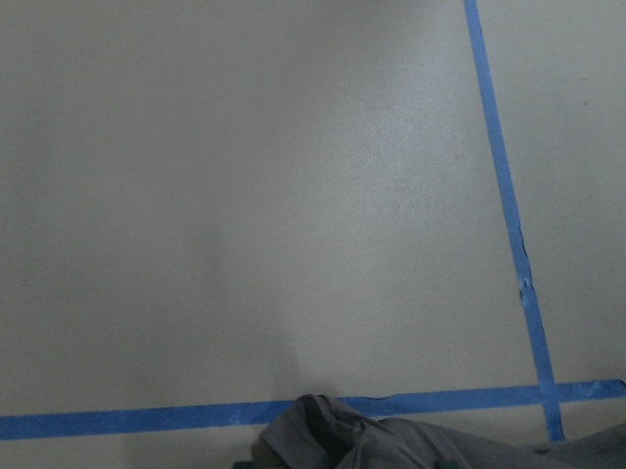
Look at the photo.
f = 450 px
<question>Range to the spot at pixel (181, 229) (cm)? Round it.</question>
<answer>Close to 24 cm.</answer>
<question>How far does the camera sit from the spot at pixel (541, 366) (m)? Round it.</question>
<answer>0.25 m from the camera.</answer>
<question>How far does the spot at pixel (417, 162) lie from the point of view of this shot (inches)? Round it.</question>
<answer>11 in from the camera.</answer>
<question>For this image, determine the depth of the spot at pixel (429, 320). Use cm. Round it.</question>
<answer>Looks like 25 cm.</answer>
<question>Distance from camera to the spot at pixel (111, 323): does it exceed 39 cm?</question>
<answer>no</answer>
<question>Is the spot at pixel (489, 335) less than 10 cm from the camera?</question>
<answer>no</answer>
